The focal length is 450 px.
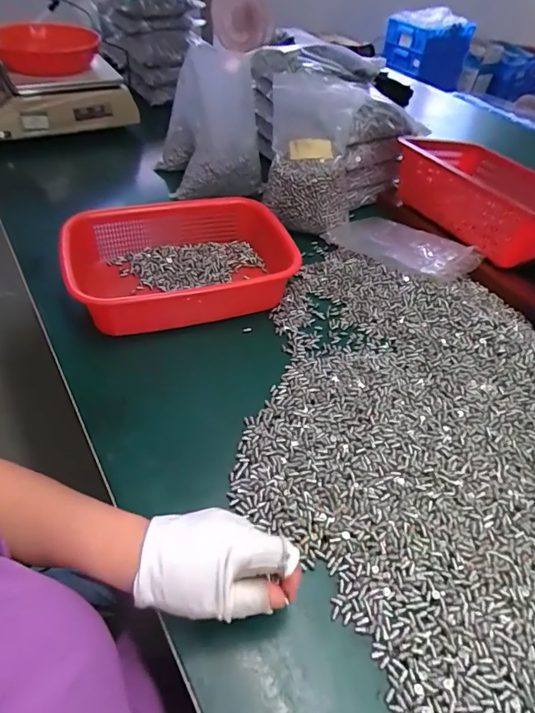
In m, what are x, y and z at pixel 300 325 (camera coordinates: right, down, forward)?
(0.044, -0.040, 0.594)

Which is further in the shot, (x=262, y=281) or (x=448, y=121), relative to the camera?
(x=448, y=121)

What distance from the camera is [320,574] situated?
1.246 feet

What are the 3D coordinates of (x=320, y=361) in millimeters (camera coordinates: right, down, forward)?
(64, 6, 549)

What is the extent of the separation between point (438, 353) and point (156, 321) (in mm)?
345

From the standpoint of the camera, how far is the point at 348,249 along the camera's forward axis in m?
0.705

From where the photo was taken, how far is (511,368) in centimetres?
51.8

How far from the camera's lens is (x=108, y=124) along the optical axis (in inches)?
35.21

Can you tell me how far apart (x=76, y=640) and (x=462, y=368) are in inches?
18.04

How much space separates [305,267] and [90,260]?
0.306m

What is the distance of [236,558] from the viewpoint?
306 millimetres

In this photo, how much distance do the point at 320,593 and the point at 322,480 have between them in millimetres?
96

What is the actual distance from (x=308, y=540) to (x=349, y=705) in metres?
0.116

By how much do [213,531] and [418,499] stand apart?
205 millimetres

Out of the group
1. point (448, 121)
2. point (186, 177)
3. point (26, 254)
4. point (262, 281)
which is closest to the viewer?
point (262, 281)

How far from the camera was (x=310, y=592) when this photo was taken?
0.371 meters

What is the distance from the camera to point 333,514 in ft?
1.336

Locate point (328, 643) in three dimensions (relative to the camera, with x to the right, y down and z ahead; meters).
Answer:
(0.047, 0.221, 0.348)

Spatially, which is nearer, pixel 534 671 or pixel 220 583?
pixel 220 583

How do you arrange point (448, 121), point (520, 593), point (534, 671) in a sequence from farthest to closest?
1. point (448, 121)
2. point (520, 593)
3. point (534, 671)

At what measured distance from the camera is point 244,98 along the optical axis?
0.871 m

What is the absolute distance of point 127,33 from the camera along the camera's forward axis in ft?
3.528

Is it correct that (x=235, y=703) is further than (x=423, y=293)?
No
